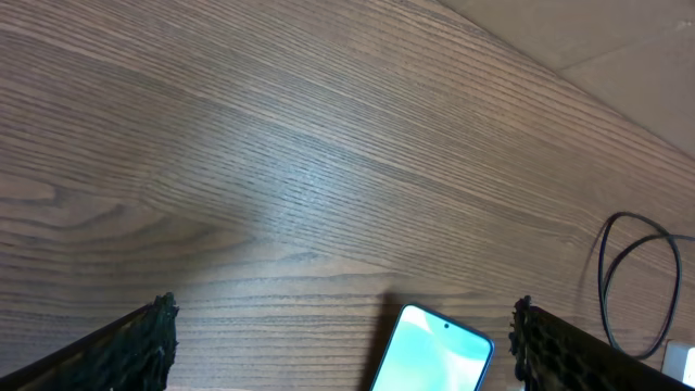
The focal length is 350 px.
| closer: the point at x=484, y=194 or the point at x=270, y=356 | The point at x=270, y=356. |
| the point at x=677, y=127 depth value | 433 millimeters. |
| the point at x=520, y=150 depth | 377 millimeters. |
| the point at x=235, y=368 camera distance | 277 millimeters. |
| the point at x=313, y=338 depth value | 300 millimeters. |
